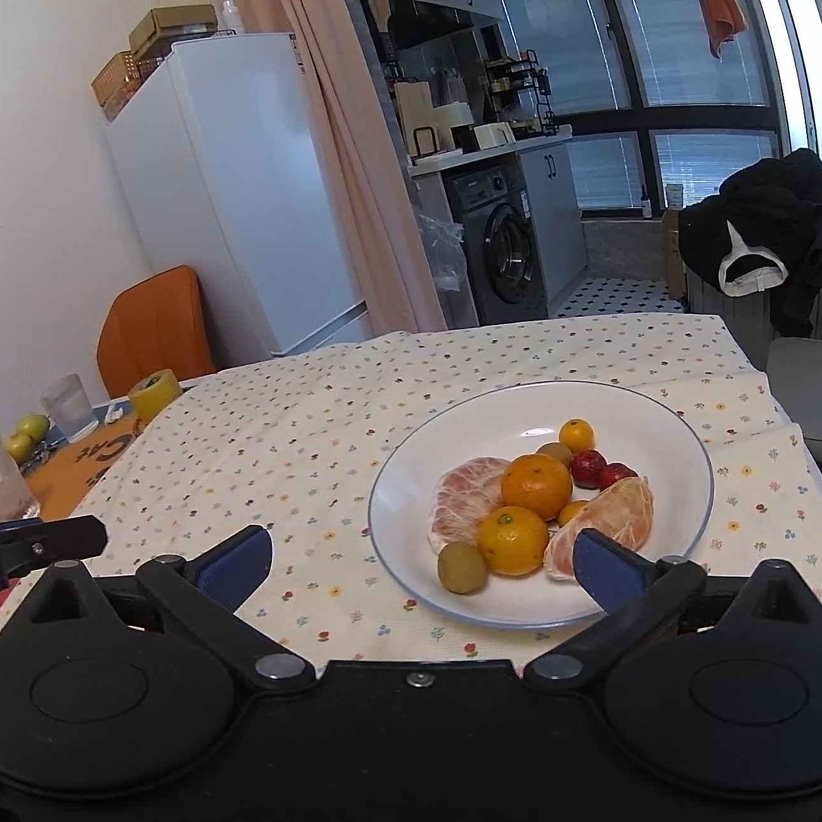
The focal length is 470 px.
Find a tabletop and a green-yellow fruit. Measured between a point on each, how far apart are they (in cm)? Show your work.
Tabletop: pixel (293, 443), depth ~ 44.4 cm
Green-yellow fruit: pixel (462, 568), depth ~ 23.3 cm
Offset across the image ~ 15.3 cm
Depth offset = 44.4 - 23.3 = 21.1 cm
Straight-line distance = sqrt(offset across the image**2 + depth offset**2) = sqrt(15.3**2 + 21.1**2) = 26.1 cm
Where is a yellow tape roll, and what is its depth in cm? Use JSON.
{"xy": [155, 394], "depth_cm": 59.5}
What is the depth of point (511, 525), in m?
0.240
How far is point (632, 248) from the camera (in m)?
2.393
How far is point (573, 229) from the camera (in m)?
2.401
